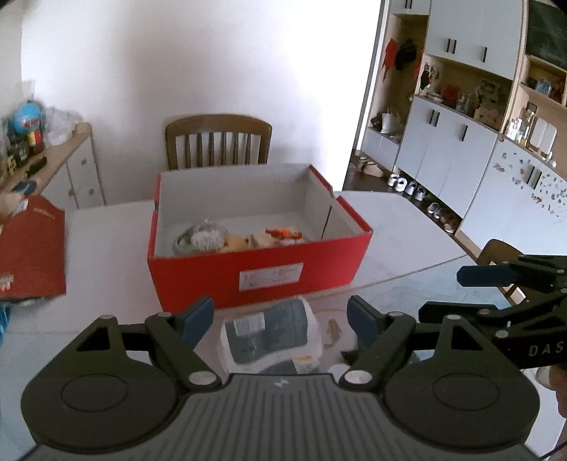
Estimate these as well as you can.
Query: What is the depth value of point (382, 245)? (Unit: centimetres) Leave out the unit.
Result: 50
Query: Which object, point (365, 270) or point (225, 44), has more distance to the camera?
Result: point (225, 44)
Query: What distance separates point (320, 217) from the camera? (Unit: centimetres) Leave out the unit.
Result: 47
Query: Compute the depth of point (301, 190) in camera coordinates. (Unit: centimetres) Leave out the unit.
Result: 51
Query: Need depth of point (299, 85) from the camera. (Unit: centimetres) Leave out the unit.
Result: 106
Query: What's the distance from my viewpoint to point (340, 328)? (Unit: centimetres) Leave out the unit.
Result: 34
Query: Distance between point (301, 190) and point (365, 270) please
(Unit: centimetres) Leave out the unit.
Result: 20
